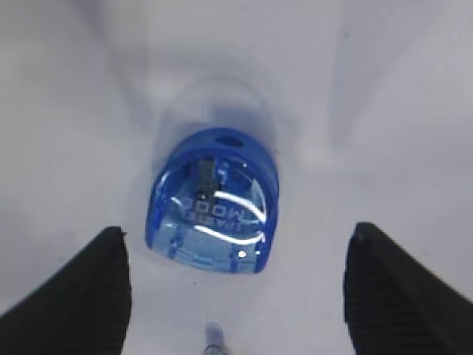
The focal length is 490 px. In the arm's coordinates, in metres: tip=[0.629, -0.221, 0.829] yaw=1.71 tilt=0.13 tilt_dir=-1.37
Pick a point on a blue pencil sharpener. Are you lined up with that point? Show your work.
Blue pencil sharpener: at (213, 202)
Where the gripper would land: (238, 206)
Offset right in the picture ≈ -0.007 m
Offset up in the picture ≈ 0.001 m
Picture right, in the arm's axes = (cos(yaw), sin(yaw)) = (cos(1.71), sin(1.71)) = (-0.139, 0.990)
Picture up, in the arm's axes = (-sin(yaw), cos(yaw)) = (-0.990, -0.139)
Move = offset right × picture right + offset up × picture up = -0.007 × (-0.139, 0.990) + 0.001 × (-0.990, -0.139) = (0.000, -0.007) m
Goal = tip + move = (0.629, -0.221) + (0.000, -0.007) = (0.629, -0.228) m
Length of the move = √(0.000² + (-0.007)²) = 0.007 m
Lined up (within 0.02 m)? 0.007 < 0.02, so yes
